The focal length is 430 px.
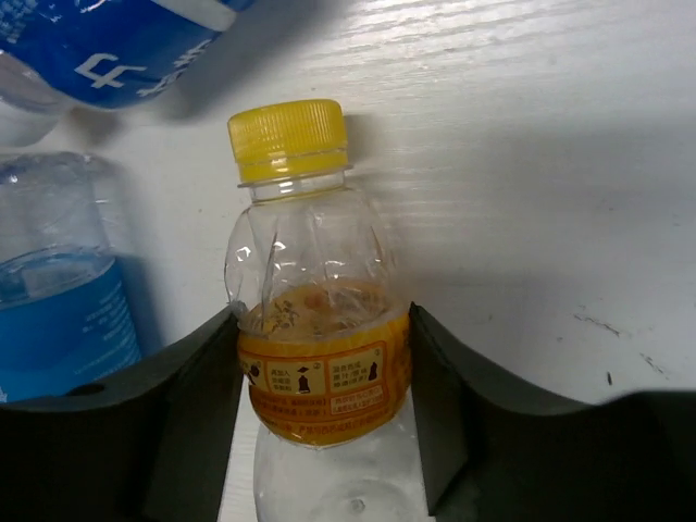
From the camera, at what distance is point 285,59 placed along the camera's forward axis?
13.6 centimetres

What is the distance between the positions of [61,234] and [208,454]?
12.1cm

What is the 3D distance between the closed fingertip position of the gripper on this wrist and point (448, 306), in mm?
43

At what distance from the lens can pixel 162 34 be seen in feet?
0.337

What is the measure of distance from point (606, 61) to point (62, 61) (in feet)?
0.462

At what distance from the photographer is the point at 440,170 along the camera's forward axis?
0.136 meters

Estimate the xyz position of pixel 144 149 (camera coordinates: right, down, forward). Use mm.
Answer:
(-78, -45, 162)

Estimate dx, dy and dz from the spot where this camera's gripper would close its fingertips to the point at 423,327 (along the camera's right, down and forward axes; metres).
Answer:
(0.028, 0.001, -0.029)

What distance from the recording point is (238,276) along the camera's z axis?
4.87 inches

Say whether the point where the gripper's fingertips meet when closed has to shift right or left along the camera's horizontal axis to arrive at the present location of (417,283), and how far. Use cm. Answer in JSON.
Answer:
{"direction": "right", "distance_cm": 3.1}

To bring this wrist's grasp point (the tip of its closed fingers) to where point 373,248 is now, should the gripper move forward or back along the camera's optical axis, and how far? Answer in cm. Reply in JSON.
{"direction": "back", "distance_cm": 2.3}

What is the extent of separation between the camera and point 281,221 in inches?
4.60

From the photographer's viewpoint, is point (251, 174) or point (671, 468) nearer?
point (671, 468)

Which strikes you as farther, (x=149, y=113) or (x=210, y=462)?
(x=149, y=113)

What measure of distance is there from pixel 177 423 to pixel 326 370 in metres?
0.040

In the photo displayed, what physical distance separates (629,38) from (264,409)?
0.460 feet

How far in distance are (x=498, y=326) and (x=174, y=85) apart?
0.143 meters

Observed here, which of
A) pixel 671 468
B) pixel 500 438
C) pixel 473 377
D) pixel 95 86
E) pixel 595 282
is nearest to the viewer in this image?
pixel 671 468

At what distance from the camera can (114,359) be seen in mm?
171

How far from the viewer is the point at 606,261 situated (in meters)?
0.134

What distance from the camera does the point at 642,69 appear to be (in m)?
0.113

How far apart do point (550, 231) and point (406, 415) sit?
7.5 cm

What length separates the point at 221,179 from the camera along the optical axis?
158 mm

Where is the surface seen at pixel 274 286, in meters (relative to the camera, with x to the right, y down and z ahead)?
(-0.020, 0.005, 0.117)

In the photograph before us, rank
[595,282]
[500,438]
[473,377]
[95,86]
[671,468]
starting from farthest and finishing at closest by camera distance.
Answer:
1. [595,282]
2. [95,86]
3. [473,377]
4. [500,438]
5. [671,468]

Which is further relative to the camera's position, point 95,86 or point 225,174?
point 225,174

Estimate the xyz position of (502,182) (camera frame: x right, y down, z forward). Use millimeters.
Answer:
(48, -27, 133)
